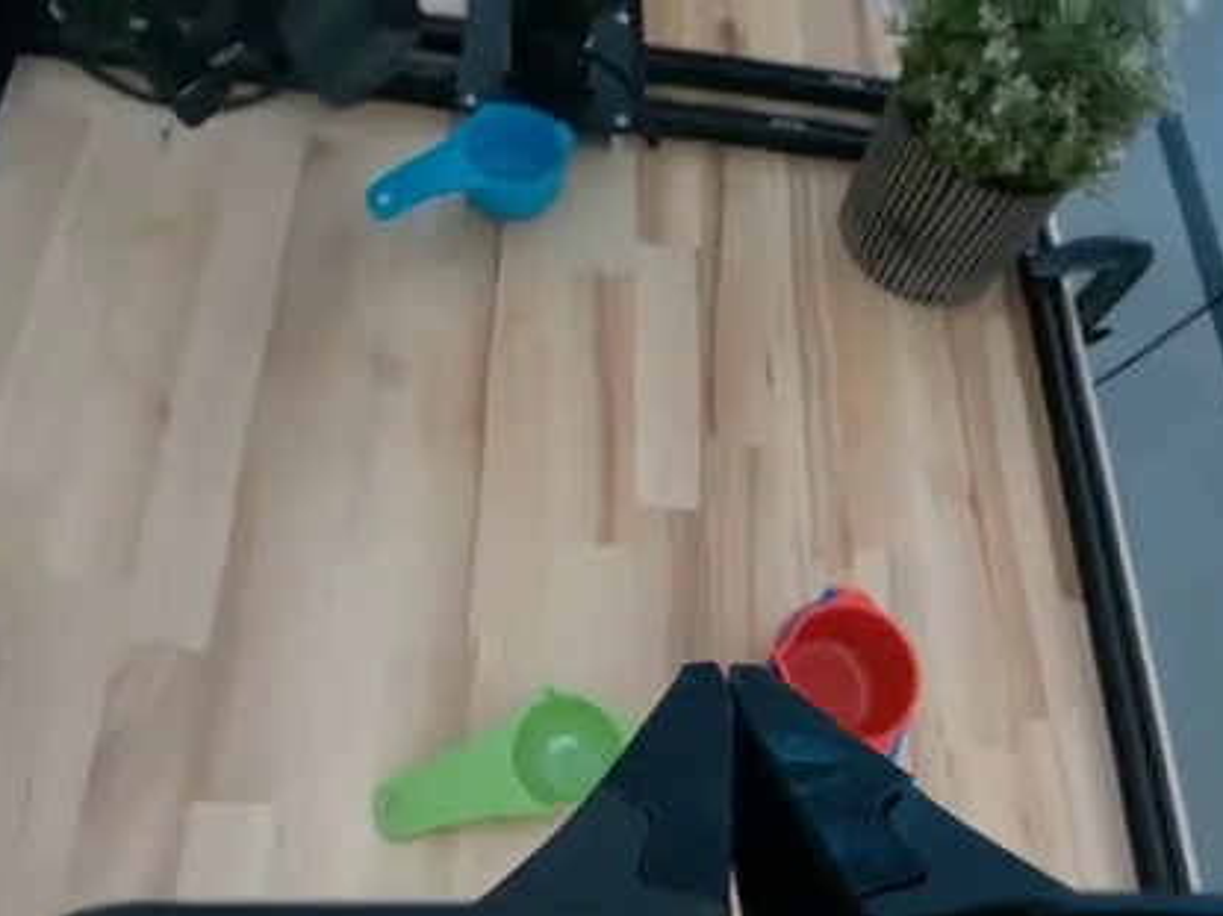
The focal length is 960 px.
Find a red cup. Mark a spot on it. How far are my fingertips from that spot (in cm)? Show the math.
Where the fingertips would meet: pixel (734, 699), depth: about 10.9 cm
Red cup: pixel (850, 664), depth: about 52.7 cm
Ahead = object depth - fingertip depth = 52.7 - 10.9 = 41.8 cm
Right of the fingertips: about 10.4 cm
Down from the fingertips: about 5.2 cm
Distance = sqrt(ahead^2 + right^2 + down^2) = sqrt(41.8^2 + 10.4^2 + 5.2^2) = 43.4 cm
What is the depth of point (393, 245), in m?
0.635
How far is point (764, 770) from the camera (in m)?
0.082
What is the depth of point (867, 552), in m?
0.606
